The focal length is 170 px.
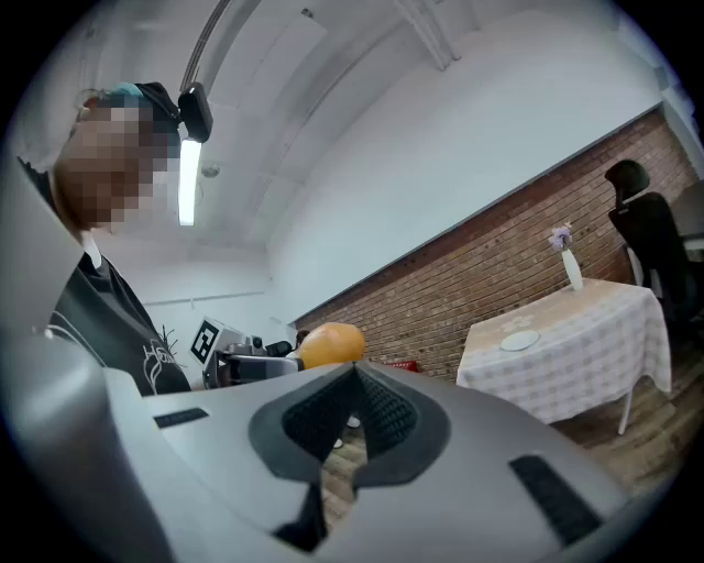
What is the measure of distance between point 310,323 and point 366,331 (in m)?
1.11

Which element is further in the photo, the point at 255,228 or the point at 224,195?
the point at 255,228

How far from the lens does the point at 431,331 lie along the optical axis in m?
1.31

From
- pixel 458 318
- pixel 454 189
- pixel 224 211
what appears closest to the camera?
pixel 454 189

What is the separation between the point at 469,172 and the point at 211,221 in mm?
3356

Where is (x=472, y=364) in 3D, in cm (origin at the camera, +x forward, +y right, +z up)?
(52.7, 46.1, -32.6)

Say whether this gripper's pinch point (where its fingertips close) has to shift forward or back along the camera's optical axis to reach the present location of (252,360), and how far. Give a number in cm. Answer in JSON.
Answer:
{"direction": "forward", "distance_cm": 5.5}

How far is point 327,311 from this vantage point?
222.8cm

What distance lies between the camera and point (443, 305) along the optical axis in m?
1.24

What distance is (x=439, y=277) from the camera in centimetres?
125.0

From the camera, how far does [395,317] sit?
1544mm

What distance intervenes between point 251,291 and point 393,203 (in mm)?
2775

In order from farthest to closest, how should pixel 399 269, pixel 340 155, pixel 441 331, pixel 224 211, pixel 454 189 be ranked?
pixel 224 211 > pixel 340 155 > pixel 399 269 > pixel 441 331 > pixel 454 189

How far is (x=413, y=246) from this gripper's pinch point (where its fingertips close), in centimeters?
127.5

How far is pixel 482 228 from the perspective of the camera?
3.287 ft

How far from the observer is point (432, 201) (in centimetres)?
110.3

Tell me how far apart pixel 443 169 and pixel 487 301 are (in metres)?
1.02

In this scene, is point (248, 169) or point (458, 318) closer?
point (458, 318)

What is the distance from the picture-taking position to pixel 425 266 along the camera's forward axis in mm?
1327

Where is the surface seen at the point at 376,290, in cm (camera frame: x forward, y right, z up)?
(167.2, 23.1, -10.0)

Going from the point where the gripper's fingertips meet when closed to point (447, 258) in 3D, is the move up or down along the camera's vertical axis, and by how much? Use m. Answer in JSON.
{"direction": "up", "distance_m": 0.226}

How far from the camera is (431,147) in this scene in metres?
1.04

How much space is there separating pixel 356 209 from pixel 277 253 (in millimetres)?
1925

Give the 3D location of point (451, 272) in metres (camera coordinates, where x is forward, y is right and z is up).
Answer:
(1.184, 0.758, 0.069)

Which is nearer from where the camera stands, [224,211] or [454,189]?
[454,189]

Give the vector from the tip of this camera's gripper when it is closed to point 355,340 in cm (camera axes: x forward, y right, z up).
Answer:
(7.8, 0.9, -1.5)

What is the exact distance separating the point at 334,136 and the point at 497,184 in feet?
6.12
